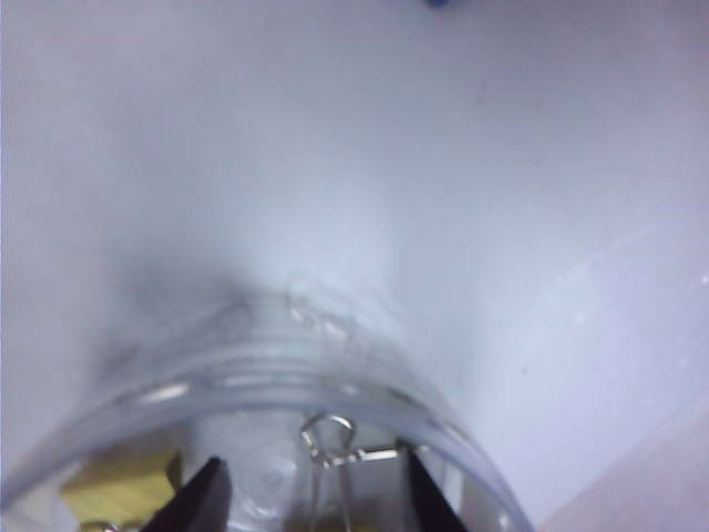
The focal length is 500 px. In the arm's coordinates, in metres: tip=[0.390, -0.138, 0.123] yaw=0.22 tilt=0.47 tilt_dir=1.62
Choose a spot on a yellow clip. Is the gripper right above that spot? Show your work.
Yellow clip: at (112, 482)
Going straight down, the gripper lands at: (316, 408)
Error right in the picture: about -0.044 m
Error up in the picture: about -0.011 m
Picture right, in the arm's axes = (cos(yaw), sin(yaw)) = (cos(0.22), sin(0.22)) = (0.976, 0.218)
Picture up, in the arm's axes = (-sin(yaw), cos(yaw)) = (-0.218, 0.976)
Move = error right * picture right + error up * picture up = -0.044 * (0.976, 0.218) + (-0.011) * (-0.218, 0.976) = (-0.041, -0.020) m
New position = tip + move = (0.390, -0.138) + (-0.041, -0.020) = (0.349, -0.158) m
Length of the move = sqrt((-0.041)^2 + (-0.020)^2) = 0.046 m
Lined up (within 0.02 m)? 0.046 >= 0.02, so no
